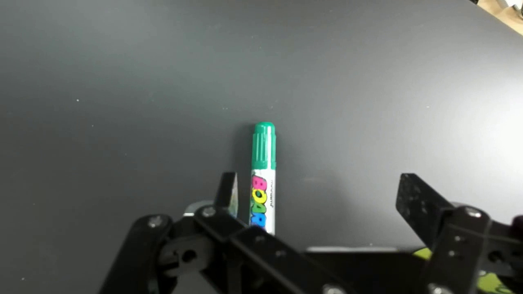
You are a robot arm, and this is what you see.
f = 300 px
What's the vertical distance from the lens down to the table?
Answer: 22.2 centimetres
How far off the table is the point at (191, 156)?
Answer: 0.0 centimetres
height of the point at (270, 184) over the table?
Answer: 1.6 centimetres
